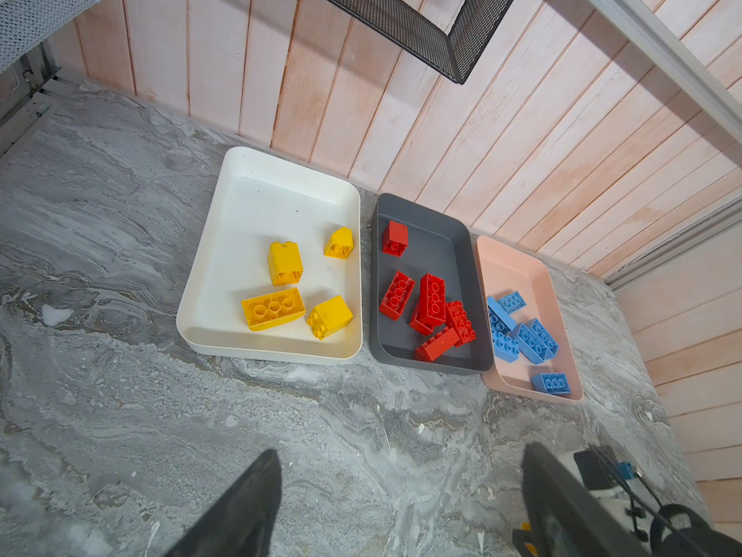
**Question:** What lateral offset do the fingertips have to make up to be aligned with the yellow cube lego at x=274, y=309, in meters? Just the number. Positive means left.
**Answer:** 0.147

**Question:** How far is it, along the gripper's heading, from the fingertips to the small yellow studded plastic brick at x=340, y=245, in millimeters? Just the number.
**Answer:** 364

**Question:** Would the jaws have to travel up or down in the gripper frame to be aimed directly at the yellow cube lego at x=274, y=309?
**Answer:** down

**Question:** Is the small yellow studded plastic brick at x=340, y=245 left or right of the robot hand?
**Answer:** left

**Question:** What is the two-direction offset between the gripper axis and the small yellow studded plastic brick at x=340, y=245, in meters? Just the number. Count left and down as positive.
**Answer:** [0.082, 0.072]

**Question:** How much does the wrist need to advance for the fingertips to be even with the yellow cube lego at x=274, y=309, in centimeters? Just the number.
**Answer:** 26.3

